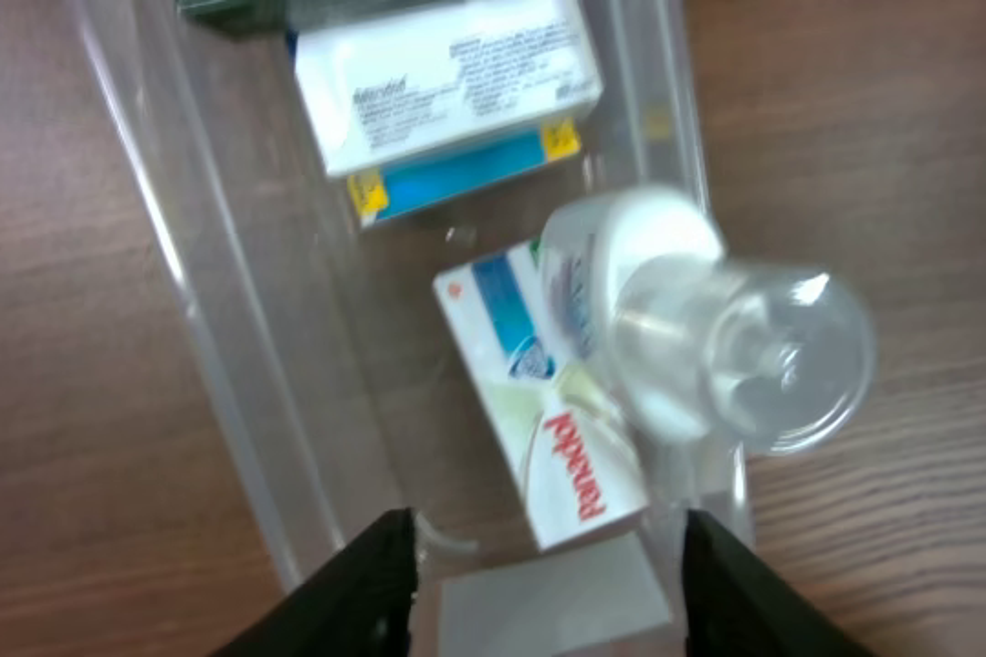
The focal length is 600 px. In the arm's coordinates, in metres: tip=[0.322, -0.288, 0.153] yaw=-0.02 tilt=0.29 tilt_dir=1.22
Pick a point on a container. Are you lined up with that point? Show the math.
Container: pixel (335, 375)
Going straight down, the gripper lands at: (517, 354)
Error right in the image: about -0.076 m
Error up in the image: about -0.015 m
Image right, in the arm's axes = (cos(yaw), sin(yaw)) = (cos(-0.02), sin(-0.02)) = (1.000, -0.020)
Image up, in the arm's axes = (-sin(yaw), cos(yaw)) = (0.020, 1.000)
Move = error right * image right + error up * image up = -0.076 * (1.000, -0.020) + (-0.015) * (0.020, 1.000) = (-0.076, -0.013) m
Goal = tip + move = (0.322, -0.288) + (-0.076, -0.013) = (0.246, -0.301) m
Distance to move = sqrt((-0.076)^2 + (-0.013)^2) = 0.077 m
Lined up (within 0.02 m)? 0.077 >= 0.02, so no
